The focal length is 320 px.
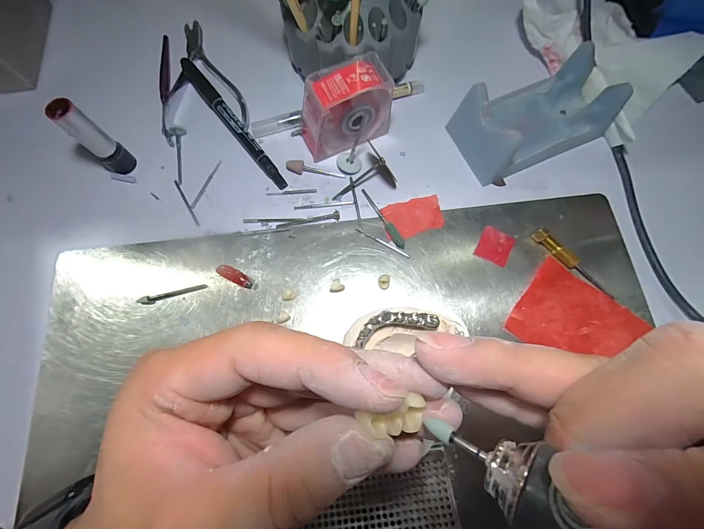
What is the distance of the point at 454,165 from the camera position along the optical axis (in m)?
0.25

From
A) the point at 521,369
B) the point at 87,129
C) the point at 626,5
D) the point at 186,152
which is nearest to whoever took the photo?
the point at 521,369

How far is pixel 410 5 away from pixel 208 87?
6.48 inches

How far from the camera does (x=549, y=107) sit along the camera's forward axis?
252 mm

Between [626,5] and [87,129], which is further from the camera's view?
[626,5]

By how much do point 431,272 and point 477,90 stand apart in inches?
4.99

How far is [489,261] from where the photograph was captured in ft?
0.74

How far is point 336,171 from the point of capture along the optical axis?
24.7 centimetres

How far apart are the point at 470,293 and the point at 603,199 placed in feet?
0.42

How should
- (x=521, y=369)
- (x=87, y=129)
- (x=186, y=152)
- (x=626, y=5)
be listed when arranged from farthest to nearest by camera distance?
1. (x=626, y=5)
2. (x=186, y=152)
3. (x=87, y=129)
4. (x=521, y=369)

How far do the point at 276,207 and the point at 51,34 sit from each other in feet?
0.92

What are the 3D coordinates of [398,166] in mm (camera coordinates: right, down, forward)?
(36, -76, 248)

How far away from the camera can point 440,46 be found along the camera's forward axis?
0.929 feet

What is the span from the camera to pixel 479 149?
0.23 meters

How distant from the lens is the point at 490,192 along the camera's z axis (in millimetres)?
241

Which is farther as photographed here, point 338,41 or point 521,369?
point 338,41

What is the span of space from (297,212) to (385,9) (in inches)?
5.82

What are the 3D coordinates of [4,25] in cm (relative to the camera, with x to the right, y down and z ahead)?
(-27.2, -18.7, 25.1)

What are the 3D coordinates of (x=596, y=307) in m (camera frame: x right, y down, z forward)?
(0.163, 0.028, 0.214)

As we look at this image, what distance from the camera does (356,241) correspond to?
0.754 ft

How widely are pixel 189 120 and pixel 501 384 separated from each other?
287mm

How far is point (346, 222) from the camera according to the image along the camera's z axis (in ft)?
0.77

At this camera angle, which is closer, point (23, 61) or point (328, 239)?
point (328, 239)
